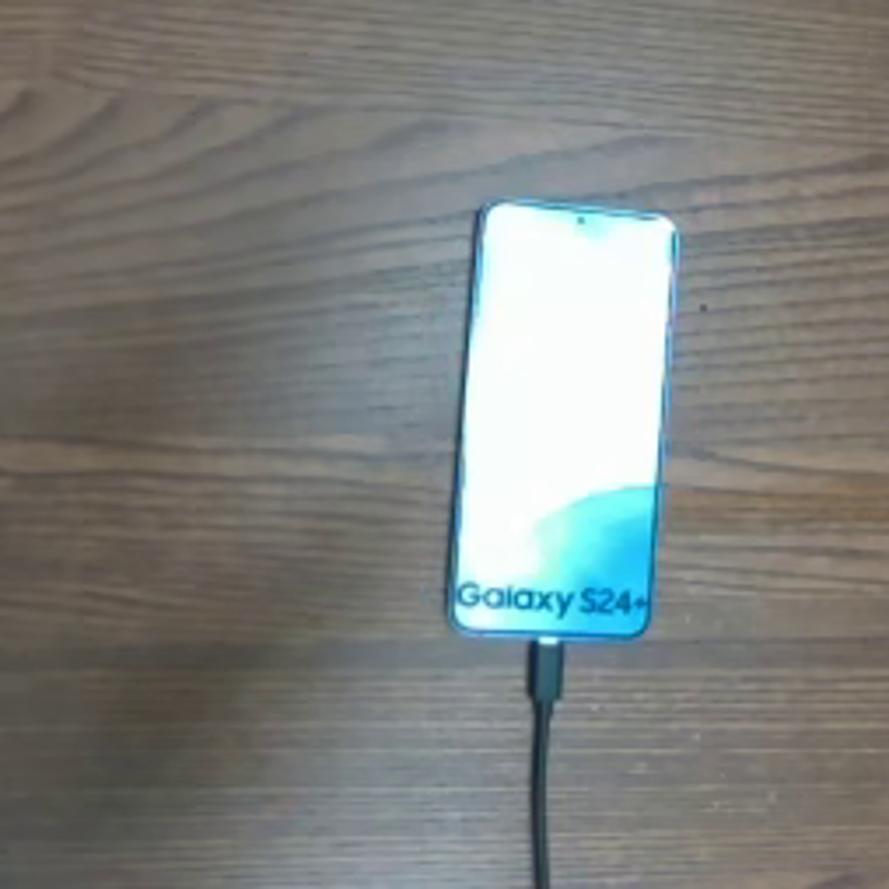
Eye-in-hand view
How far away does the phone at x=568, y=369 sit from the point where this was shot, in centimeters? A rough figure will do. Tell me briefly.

42 cm or so.

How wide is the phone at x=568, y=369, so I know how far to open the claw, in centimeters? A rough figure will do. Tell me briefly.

7 cm

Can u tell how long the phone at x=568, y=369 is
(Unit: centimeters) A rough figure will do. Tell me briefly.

Roughly 16 cm at its longest.

